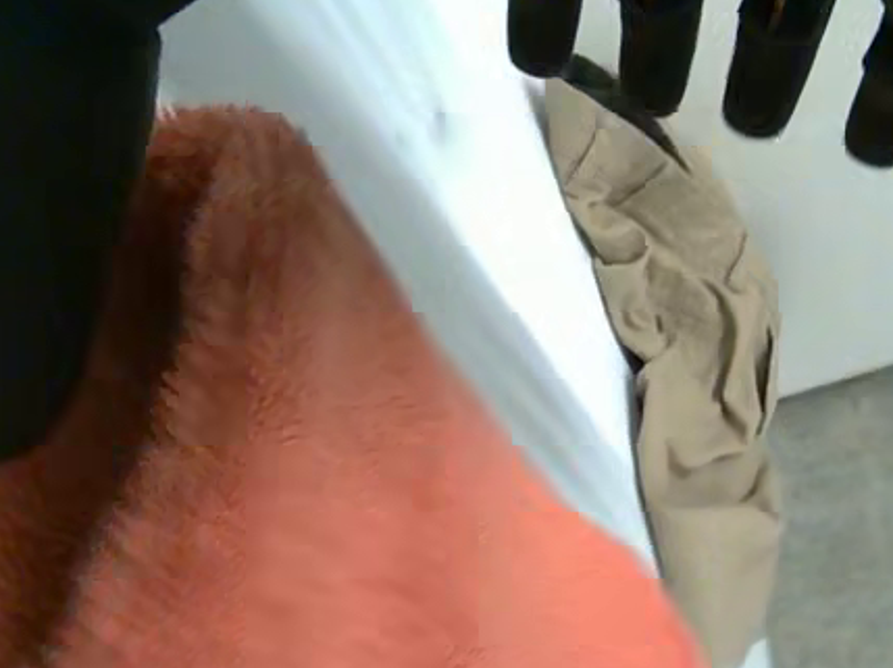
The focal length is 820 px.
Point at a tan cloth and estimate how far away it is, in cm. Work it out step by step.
Pixel: (685, 286)
Edge pixels: (640, 132), (765, 607)
Span in pixels = √((765 - 640)² + (607 - 132)²) = 491 px
Real span ≈ 35.2 cm
Depth = focal length × real span / span in pixels = 820 × 35.2 / 491 = 58.8 cm
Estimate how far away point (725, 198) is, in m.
0.633
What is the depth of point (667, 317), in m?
0.634
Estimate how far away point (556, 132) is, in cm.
50.7
